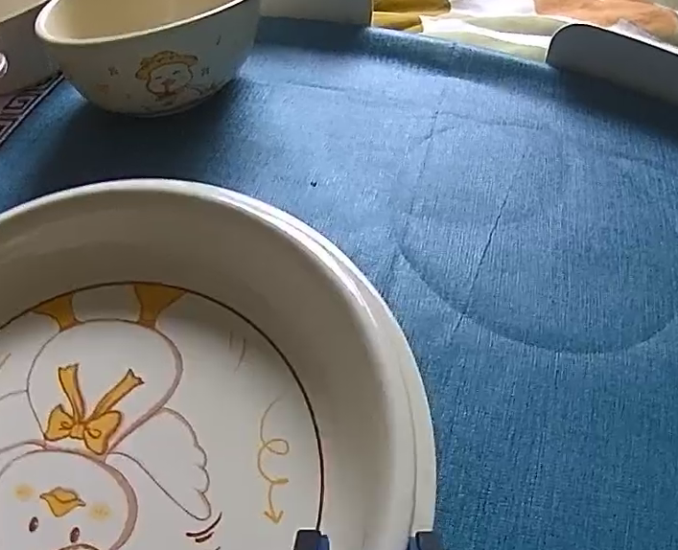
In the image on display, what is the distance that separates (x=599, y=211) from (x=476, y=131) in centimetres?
6.9

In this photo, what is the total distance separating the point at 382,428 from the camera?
0.411ft

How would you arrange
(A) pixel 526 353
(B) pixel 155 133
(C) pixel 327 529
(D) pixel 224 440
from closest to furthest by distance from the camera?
(C) pixel 327 529, (D) pixel 224 440, (A) pixel 526 353, (B) pixel 155 133

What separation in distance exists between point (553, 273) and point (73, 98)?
0.853ft

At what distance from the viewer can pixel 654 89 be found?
0.29 meters

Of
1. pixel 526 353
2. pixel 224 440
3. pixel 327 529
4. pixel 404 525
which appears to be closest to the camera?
pixel 404 525

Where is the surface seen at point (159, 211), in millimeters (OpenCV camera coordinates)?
(-54, -21, 173)

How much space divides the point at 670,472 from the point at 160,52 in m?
0.25

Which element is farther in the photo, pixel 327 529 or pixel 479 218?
pixel 479 218

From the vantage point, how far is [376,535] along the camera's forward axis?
11.0 cm

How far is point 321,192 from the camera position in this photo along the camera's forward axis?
0.787 ft

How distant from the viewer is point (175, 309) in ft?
0.57

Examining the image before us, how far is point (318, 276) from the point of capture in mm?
151

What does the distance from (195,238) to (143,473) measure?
2.74 inches

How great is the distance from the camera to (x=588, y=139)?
273 mm

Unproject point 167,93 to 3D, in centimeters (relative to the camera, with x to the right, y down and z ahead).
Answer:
(-7.7, -8.6, 25.4)

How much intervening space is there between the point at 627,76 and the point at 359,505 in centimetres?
28.8

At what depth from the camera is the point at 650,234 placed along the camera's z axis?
234 mm

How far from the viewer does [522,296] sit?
8.19 inches

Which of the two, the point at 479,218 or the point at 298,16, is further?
the point at 298,16

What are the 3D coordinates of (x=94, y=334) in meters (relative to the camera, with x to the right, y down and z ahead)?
(-0.075, 0.016, 0.171)

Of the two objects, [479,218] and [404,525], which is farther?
[479,218]
